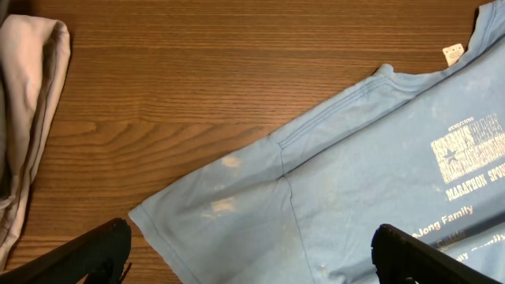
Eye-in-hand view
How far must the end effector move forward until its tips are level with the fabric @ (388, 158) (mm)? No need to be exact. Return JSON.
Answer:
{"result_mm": 183}
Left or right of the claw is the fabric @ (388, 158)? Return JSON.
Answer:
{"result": "right"}
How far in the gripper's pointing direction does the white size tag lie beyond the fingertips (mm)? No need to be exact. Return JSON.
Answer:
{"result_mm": 258}
